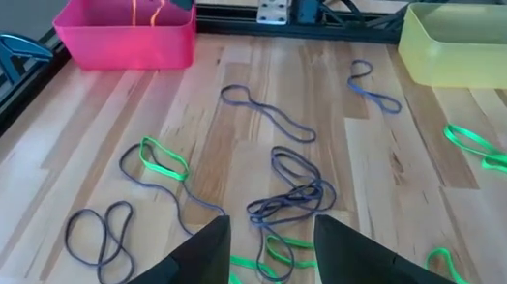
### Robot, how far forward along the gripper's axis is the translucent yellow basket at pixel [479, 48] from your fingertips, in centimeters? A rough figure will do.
Estimated 33cm.

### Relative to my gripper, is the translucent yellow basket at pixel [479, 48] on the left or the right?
Confirmed: right.

